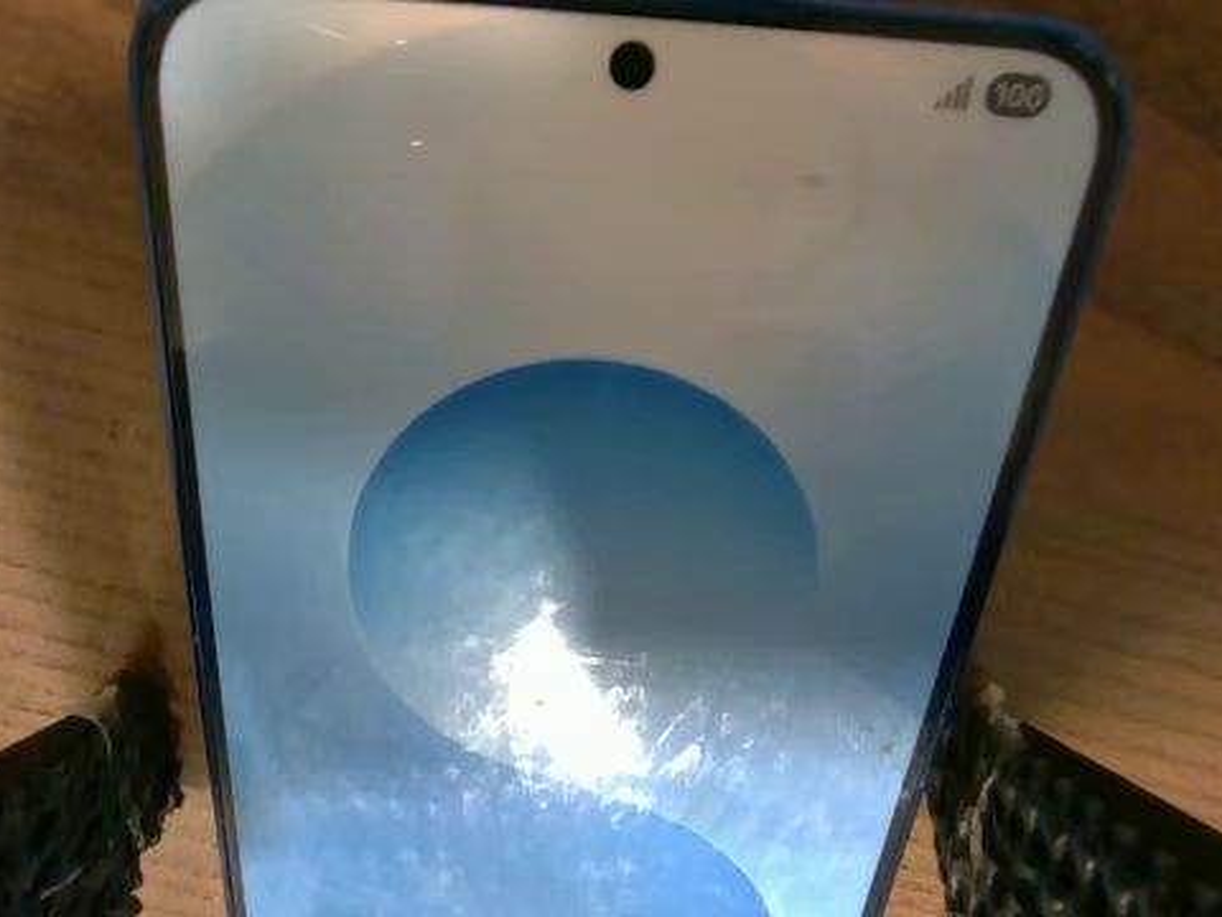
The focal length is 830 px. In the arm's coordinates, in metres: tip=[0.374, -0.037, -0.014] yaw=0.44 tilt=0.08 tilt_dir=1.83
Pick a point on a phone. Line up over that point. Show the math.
Phone: at (627, 263)
Going straight down, the gripper lands at: (548, 751)
Error right in the picture ~ 0.005 m
Error up in the picture ~ 0.056 m
Picture right, in the arm's axes = (cos(yaw), sin(yaw)) = (cos(0.44), sin(0.44)) = (0.905, 0.426)
Picture up, in the arm's axes = (-sin(yaw), cos(yaw)) = (-0.426, 0.905)
Move = error right * picture right + error up * picture up = 0.005 * (0.905, 0.426) + 0.056 * (-0.426, 0.905) = (-0.019, 0.053) m
Target = tip + move = (0.374, -0.037) + (-0.019, 0.053) = (0.355, 0.016) m
Distance to move = sqrt((-0.019)**2 + 0.053**2) = 0.056 m
Lined up to begin with (within 0.02 m)? 0.056 >= 0.02, so no
